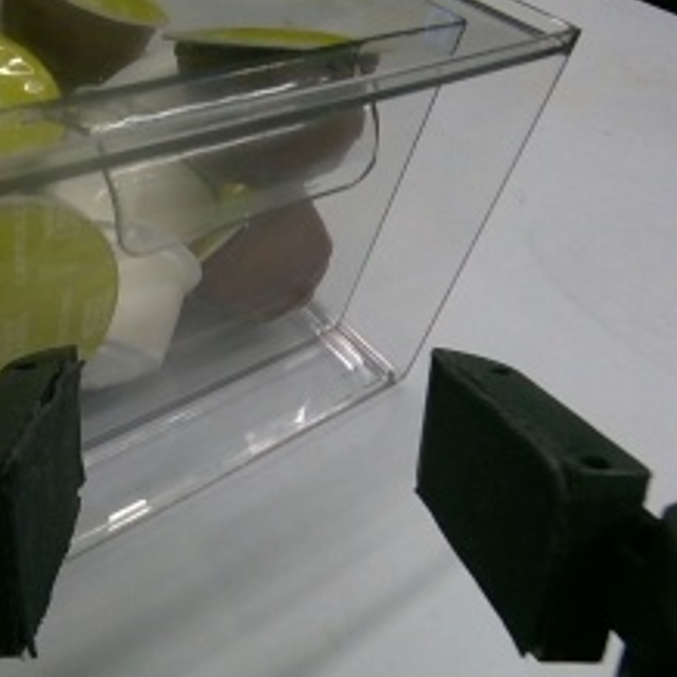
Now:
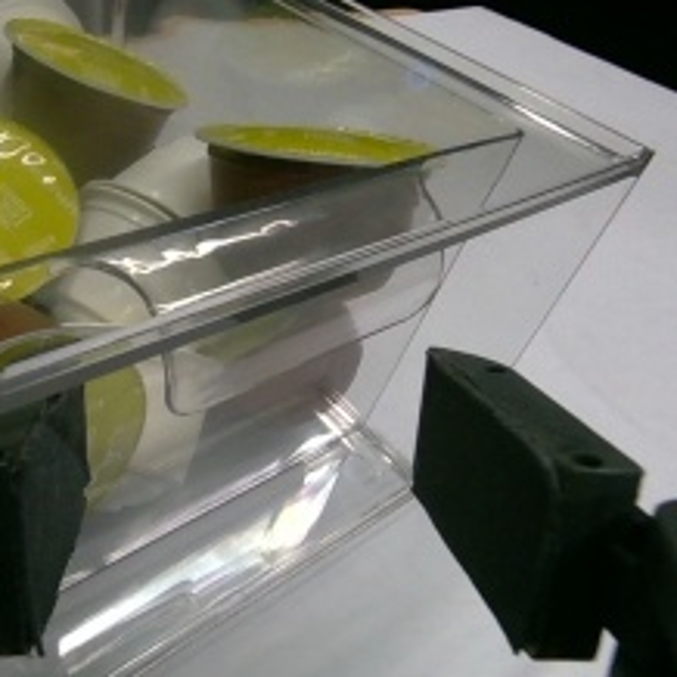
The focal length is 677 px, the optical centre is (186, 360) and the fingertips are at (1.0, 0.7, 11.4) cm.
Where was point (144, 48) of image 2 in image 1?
out of view
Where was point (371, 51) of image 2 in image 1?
out of view
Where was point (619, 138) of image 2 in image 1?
[548, 18]
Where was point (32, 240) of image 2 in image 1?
[20, 142]
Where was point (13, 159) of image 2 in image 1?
[1, 68]
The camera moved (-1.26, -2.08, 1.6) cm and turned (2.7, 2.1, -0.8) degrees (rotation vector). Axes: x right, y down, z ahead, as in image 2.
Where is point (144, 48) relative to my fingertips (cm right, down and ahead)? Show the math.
Same point in image 1: out of view, so can't triangulate
Estimated depth ≈ 23.2 cm
Right of the camera = (x - centre x) · depth / focal length = (144 - 186) · 23.2 / 677 = -1.4 cm
Down from the camera = (y - centre y) · depth / focal length = (48 - 360) · 23.2 / 677 = -10.7 cm
Offset = (right, down, depth) - fingertips = (-1.4, -10.7, 23.2) - (1.0, 0.7, 11.4) = (-2.4, -11.4, 11.8) cm
Between the fingers? no
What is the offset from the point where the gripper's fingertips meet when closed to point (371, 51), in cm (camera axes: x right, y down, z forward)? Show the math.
Same point in image 1: out of view, so can't triangulate
Estimated depth ≈ 16.7 cm
Right of the camera = (x - centre x) · depth / focal length = (371 - 186) · 16.7 / 677 = 4.6 cm
Down from the camera = (y - centre y) · depth / focal length = (51 - 360) · 16.7 / 677 = -7.6 cm
Offset = (right, down, depth) - fingertips = (4.6, -7.6, 16.7) - (1.0, 0.7, 11.4) = (3.6, -8.3, 5.3) cm
Between the fingers? no
